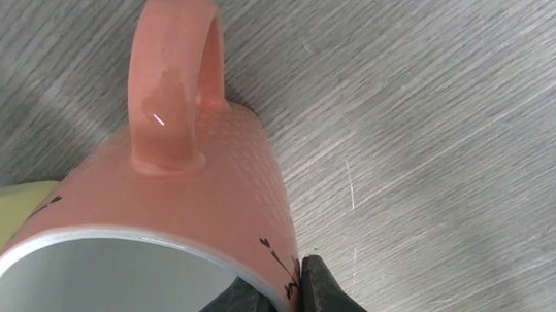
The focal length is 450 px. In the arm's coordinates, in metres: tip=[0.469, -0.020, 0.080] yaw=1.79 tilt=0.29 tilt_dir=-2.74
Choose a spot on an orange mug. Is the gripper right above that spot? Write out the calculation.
Orange mug: at (161, 222)
Going straight down, the gripper lands at: (287, 261)
Gap right in the picture ≈ -0.023 m
Gap up in the picture ≈ 0.042 m
Picture right, in the arm's axes = (cos(yaw), sin(yaw)) = (cos(1.79), sin(1.79)) = (-0.217, 0.976)
Picture up, in the arm's axes = (-sin(yaw), cos(yaw)) = (-0.976, -0.217)
Move = gap right × picture right + gap up × picture up = -0.023 × (-0.217, 0.976) + 0.042 × (-0.976, -0.217) = (-0.036, -0.032) m
New position = tip + move = (0.469, -0.020) + (-0.036, -0.032) = (0.433, -0.052) m
Distance to move = √((-0.036)² + (-0.032)²) = 0.048 m
Lined up (within 0.02 m)? 0.048 ≥ 0.02, so no
